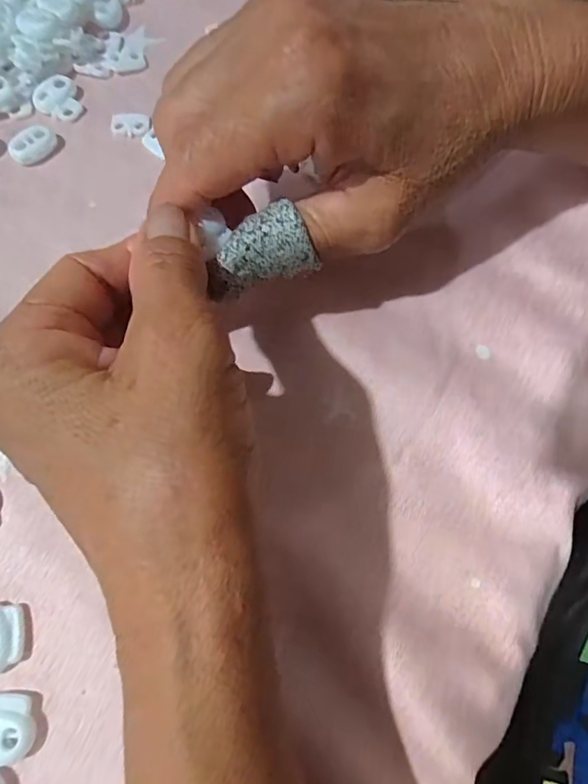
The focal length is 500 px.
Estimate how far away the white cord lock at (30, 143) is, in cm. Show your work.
Edges: (12, 158), (53, 131)
Real size ≈ 2.3 cm
Size in pixels = √((53 − 12)² + (158 − 131)²) = 49 px
Depth = focal length × real size / size in pixels = 500 × 2.3 / 49 = 23.5 cm
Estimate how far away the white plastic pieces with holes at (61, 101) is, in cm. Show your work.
Edges: (33, 105), (83, 105)
Real size ≈ 2.4 cm
Size in pixels = 83 − 33 = 50 px
Depth = focal length × real size / size in pixels = 500 × 2.4 / 50 = 24.0 cm
